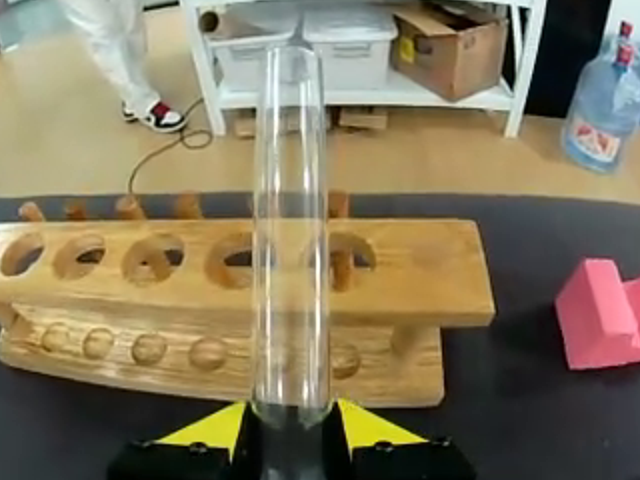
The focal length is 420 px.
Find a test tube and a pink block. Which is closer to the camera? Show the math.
Test tube: at (293, 247), depth ≈ 12.4 cm
Pink block: at (617, 325), depth ≈ 14.9 cm
Comparison: 12.4 < 14.9
Answer: test tube
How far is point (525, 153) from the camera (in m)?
1.385
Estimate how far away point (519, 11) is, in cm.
121.3
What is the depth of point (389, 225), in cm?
13.0
